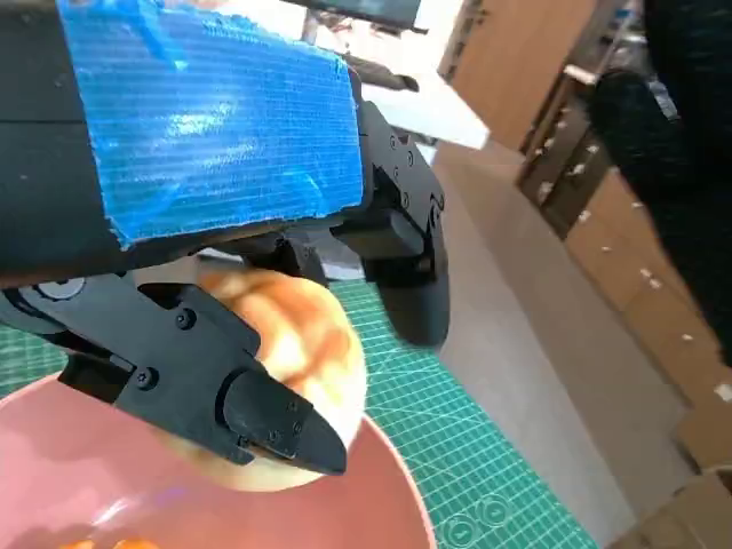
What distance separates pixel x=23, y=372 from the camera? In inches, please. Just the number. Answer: 11.7
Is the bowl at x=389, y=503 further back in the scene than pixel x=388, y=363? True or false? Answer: false
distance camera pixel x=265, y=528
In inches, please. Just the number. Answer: 9.7
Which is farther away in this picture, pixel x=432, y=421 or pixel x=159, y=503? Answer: pixel x=432, y=421
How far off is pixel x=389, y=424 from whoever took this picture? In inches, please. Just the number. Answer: 13.8
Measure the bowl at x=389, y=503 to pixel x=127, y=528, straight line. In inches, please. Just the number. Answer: 5.3
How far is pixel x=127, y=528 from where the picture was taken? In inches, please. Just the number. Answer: 9.0
